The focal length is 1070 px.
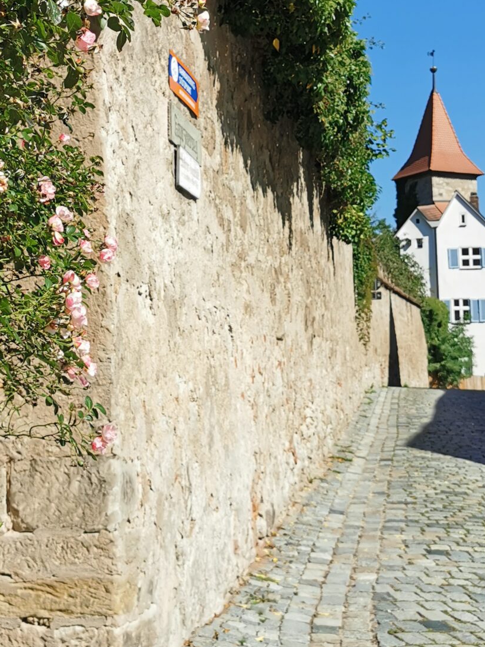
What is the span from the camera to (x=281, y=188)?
974cm

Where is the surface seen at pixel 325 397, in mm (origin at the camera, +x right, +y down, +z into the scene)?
(949, 827, 12558)

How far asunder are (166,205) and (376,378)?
67.5ft

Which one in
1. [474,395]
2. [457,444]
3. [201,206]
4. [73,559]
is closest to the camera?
[73,559]

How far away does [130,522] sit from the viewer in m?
4.58

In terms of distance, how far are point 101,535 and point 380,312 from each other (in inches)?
917

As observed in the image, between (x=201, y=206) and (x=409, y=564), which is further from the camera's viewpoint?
(x=409, y=564)

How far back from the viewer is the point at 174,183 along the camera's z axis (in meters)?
5.61

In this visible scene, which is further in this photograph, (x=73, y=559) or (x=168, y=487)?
(x=168, y=487)

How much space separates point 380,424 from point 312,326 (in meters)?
5.28

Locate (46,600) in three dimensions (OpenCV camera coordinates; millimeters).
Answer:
(-786, 1092, 4416)

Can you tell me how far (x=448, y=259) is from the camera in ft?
158

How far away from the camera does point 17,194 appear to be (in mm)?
2406

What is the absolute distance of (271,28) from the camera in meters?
8.08

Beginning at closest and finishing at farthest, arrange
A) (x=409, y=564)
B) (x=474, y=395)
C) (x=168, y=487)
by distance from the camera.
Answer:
(x=168, y=487), (x=409, y=564), (x=474, y=395)

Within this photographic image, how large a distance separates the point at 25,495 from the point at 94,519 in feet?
1.02

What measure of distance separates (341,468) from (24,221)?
9713 mm

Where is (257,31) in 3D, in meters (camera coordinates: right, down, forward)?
(0.11, -2.19, 7.90)

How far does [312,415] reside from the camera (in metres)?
11.2

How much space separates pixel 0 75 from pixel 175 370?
3.58 metres

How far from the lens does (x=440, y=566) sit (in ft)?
24.7

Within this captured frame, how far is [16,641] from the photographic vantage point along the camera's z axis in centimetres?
443

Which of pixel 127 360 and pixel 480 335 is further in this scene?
pixel 480 335
